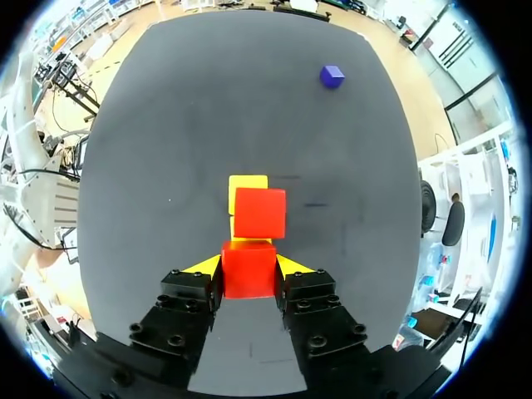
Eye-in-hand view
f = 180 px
To stretch a string straight from the camera to one object, which needs the shorter string, the yellow cube located at (x=237, y=180) or the purple cube located at (x=331, y=76)?
[A] the purple cube
[B] the yellow cube
Answer: B
Compared with the purple cube located at (x=331, y=76), does the red cube located at (x=259, y=207) need the focus ring turned more toward minimum focus?
[A] no
[B] yes
Answer: B
Looking from the bottom of the picture upward, is the purple cube located at (x=331, y=76) seen earlier than the yellow cube located at (x=237, y=180)?
[A] no
[B] yes
Answer: A
